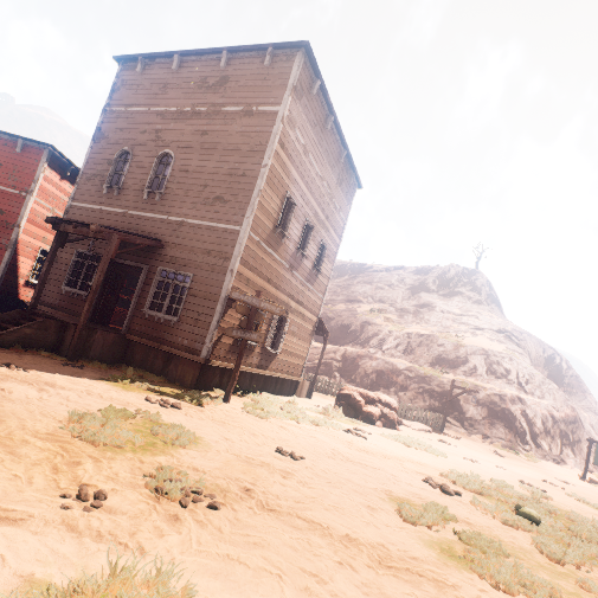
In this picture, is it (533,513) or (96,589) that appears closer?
(96,589)

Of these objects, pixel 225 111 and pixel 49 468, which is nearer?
pixel 49 468

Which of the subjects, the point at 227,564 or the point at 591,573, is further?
the point at 591,573

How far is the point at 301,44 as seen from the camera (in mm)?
12197

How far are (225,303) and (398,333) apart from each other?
25188 millimetres

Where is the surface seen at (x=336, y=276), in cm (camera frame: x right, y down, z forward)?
(618, -354, 6254)

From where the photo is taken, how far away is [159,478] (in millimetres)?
4069

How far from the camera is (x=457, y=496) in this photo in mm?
7765

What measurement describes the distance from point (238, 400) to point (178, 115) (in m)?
10.1

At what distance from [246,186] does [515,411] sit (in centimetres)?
2245

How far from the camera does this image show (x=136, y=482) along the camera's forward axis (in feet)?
13.2

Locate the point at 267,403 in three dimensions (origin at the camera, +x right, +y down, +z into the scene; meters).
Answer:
(-1.06, 3.45, 12.26)

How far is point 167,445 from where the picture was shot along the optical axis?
18.1 ft

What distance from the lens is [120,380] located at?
8957 millimetres

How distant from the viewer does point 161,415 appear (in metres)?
7.05

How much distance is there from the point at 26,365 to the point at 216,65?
11431mm

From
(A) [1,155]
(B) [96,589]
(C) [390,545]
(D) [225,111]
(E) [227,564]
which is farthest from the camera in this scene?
(A) [1,155]

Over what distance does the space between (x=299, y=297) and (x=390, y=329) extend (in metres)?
20.5

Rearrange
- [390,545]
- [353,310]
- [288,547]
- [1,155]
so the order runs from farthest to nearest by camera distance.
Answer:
[353,310] > [1,155] > [390,545] > [288,547]

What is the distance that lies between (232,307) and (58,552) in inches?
359

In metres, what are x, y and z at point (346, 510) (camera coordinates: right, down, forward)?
(0.64, 2.89, 4.98)

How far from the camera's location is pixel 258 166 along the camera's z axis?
11.9 metres

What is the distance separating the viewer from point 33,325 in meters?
9.64
